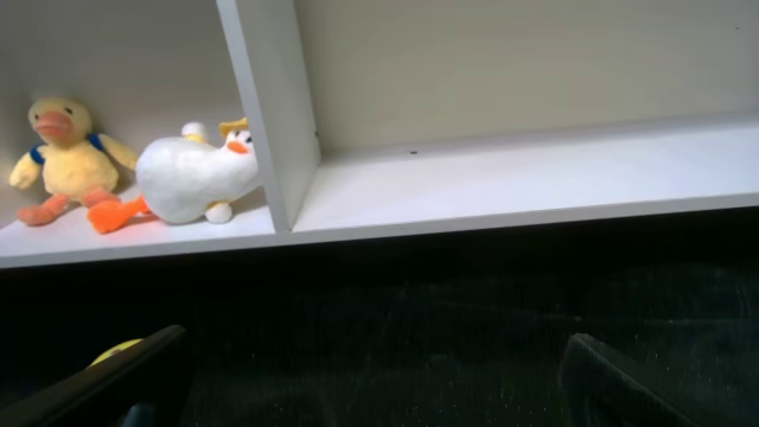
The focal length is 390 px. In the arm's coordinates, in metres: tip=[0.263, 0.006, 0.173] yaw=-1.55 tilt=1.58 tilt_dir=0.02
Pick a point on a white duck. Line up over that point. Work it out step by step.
White duck: at (196, 177)
Going straight down, the gripper lands: below the picture
Offset right in the picture ≈ -0.158 m
Offset up in the picture ≈ 0.219 m
Picture right, in the arm's axes = (cos(yaw), sin(yaw)) = (cos(-1.55), sin(-1.55)) = (0.021, -1.000)
Picture up, in the arm's axes = (-sin(yaw), cos(yaw)) = (1.000, 0.021)
Move = offset right × picture right + offset up × picture up = -0.158 × (0.021, -1.000) + 0.219 × (1.000, 0.021) = (0.216, 0.163) m
Target = tip + move = (0.263, 0.006) + (0.216, 0.163) = (0.479, 0.169) m
Length of the move = √(0.216² + 0.163²) = 0.271 m
Lined up to begin with (within 0.02 m)? 0.271 ≥ 0.02, so no
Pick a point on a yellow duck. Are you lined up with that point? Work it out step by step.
Yellow duck: at (80, 173)
Going straight down, the gripper lands: below the picture
Offset right in the picture ≈ -0.321 m
Offset up in the picture ≈ 0.294 m
Picture right, in the arm's axes = (cos(yaw), sin(yaw)) = (cos(-1.55), sin(-1.55)) = (0.021, -1.000)
Picture up, in the arm's axes = (-sin(yaw), cos(yaw)) = (1.000, 0.021)
Move = offset right × picture right + offset up × picture up = -0.321 × (0.021, -1.000) + 0.294 × (1.000, 0.021) = (0.287, 0.327) m
Target = tip + move = (0.263, 0.006) + (0.287, 0.327) = (0.550, 0.333) m
Length of the move = √(0.287² + 0.327²) = 0.435 m
Lined up (within 0.02 m)? 0.435 ≥ 0.02, so no
